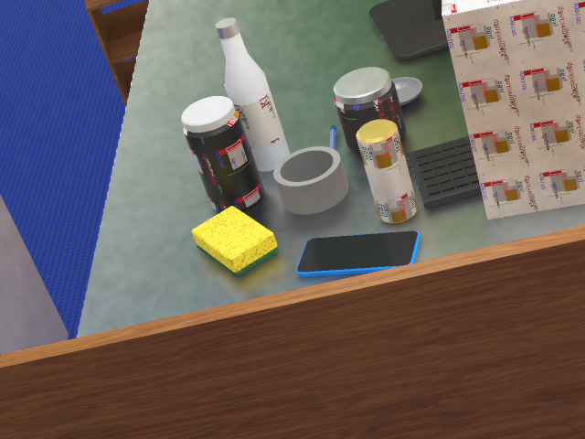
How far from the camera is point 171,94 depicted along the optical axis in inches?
82.35

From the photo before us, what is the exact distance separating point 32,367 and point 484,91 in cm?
62.6

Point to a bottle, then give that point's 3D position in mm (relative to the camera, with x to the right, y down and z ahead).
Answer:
[251, 99], at (-58, -170, 1734)

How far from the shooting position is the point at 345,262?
1553 millimetres

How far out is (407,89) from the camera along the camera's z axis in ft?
6.166

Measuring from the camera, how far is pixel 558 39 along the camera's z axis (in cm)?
140.3

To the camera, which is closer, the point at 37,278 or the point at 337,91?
the point at 337,91

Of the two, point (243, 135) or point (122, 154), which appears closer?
point (243, 135)

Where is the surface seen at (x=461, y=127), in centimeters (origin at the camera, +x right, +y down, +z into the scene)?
(24.2, -13.2, 175.6)

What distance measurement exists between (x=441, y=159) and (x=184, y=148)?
0.454m

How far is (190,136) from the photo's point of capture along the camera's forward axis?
5.480ft

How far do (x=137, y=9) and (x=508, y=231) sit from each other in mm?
1985

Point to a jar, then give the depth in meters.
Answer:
(222, 154), 1.674 meters

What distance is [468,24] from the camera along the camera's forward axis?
1402 mm

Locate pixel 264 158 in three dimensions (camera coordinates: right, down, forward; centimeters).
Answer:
(-4.1, -8.9, 179.0)

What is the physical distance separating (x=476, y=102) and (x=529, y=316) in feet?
1.299

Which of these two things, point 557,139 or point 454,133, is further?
point 454,133

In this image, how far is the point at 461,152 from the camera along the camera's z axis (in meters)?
1.672

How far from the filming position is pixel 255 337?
115.0 centimetres
